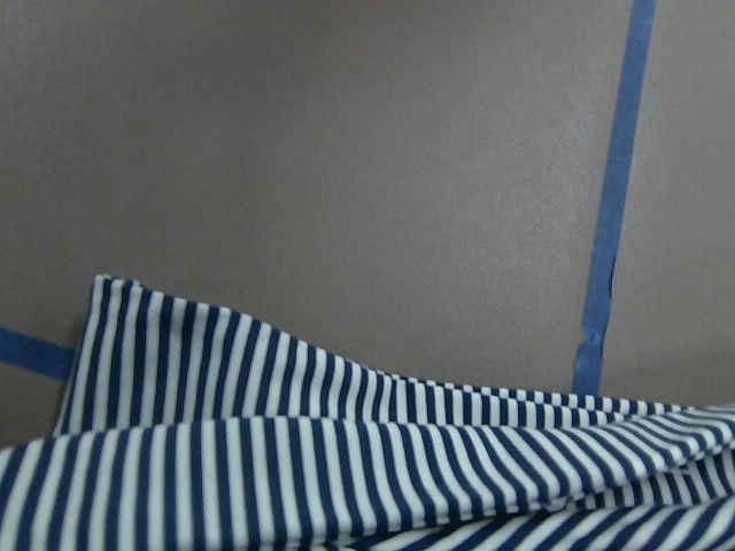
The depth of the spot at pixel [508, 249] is 7.8 inches.
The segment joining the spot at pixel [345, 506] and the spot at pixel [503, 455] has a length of 2.1 inches.
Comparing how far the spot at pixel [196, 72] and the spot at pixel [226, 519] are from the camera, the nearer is the spot at pixel [226, 519].
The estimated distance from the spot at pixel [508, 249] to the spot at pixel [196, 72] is 5.2 inches.
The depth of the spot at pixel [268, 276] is 7.1 inches.
